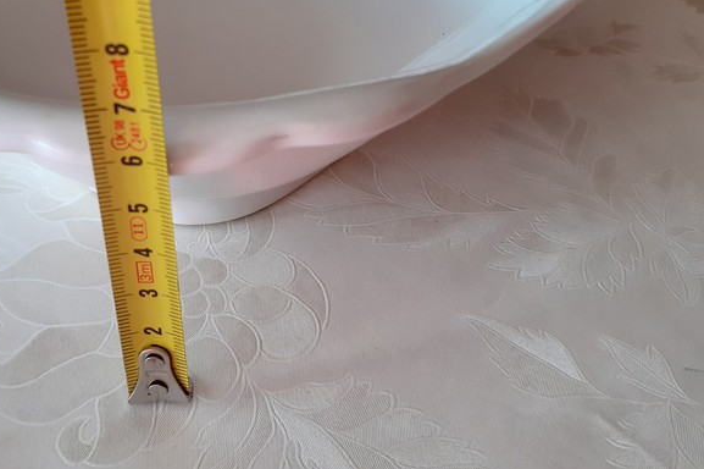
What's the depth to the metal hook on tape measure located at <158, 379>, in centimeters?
21.2 centimeters.

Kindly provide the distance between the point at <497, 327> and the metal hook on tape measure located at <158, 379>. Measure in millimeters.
76 millimeters.

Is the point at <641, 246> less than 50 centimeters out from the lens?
Yes.

